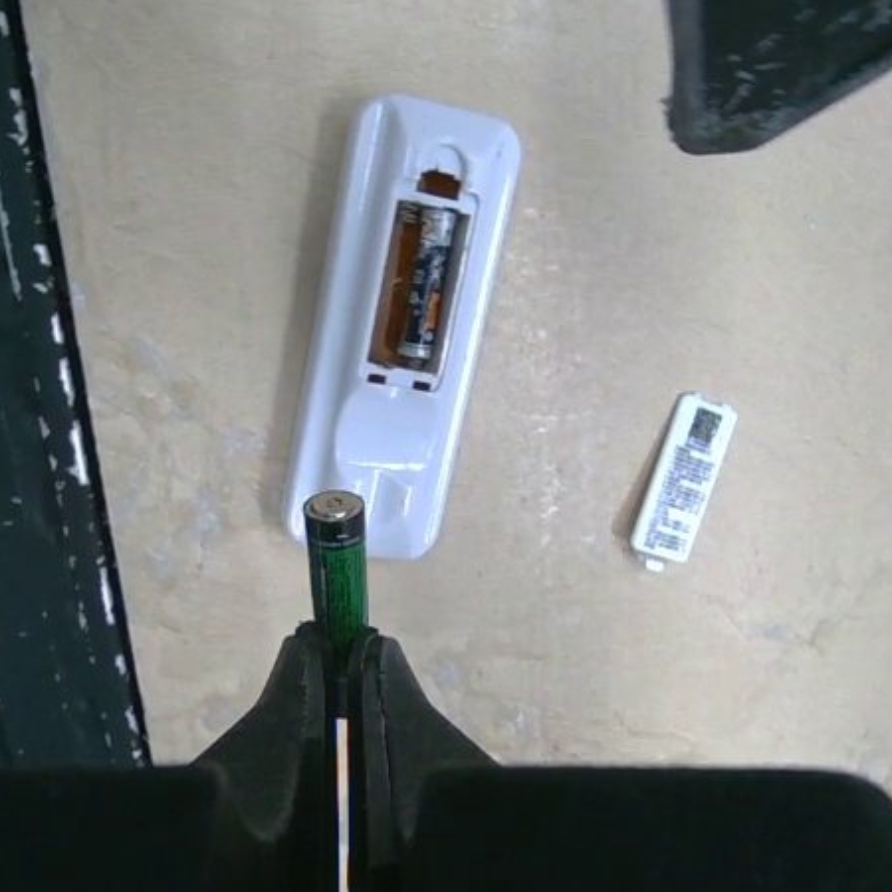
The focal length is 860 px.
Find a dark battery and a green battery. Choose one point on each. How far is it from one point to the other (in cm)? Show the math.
Dark battery: pixel (415, 347), depth ≈ 24.7 cm
Green battery: pixel (334, 512), depth ≈ 13.5 cm
Gap in the image plane ≈ 4.7 cm
Depth gap = 24.7 - 13.5 = 11.2 cm
Distance = √(gap in the image plane² + depth gap²) = √(4.7² + 11.2²) = 12.1 cm
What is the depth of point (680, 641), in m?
0.32
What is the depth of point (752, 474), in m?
0.31
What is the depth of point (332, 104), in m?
0.24
